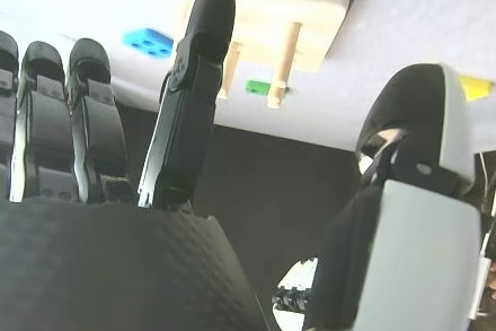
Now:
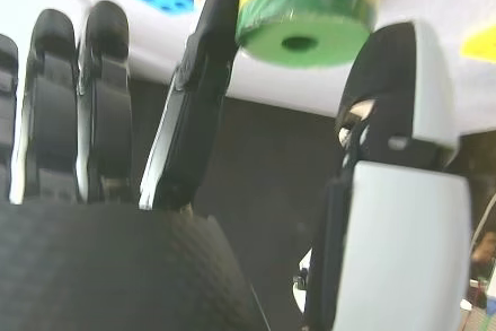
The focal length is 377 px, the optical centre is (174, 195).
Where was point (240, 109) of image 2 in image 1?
[228, 137]
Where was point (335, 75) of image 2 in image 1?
[309, 109]
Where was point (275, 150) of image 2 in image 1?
[262, 176]
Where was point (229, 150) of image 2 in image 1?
[218, 176]
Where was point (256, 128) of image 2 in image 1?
[244, 155]
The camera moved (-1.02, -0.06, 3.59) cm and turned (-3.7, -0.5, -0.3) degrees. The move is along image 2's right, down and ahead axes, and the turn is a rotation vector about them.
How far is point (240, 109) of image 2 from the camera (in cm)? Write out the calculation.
Same point in image 1: (228, 137)
Lens distortion: small
Corrected for the turn = (228, 137) rotated by (3.7, 0.5, 0.3) degrees = (232, 112)
Parallax in x = 232 − 240 = -8 px, too small to triangulate
Depth by eye ≈ 80.2 cm
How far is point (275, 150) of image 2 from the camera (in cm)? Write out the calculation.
Same point in image 1: (262, 176)
Lens distortion: small
Corrected for the turn = (262, 176) rotated by (3.7, 0.5, 0.3) degrees = (266, 152)
Parallax in x = 266 − 275 = -9 px, too small to triangulate
Depth by eye ≈ 81.7 cm
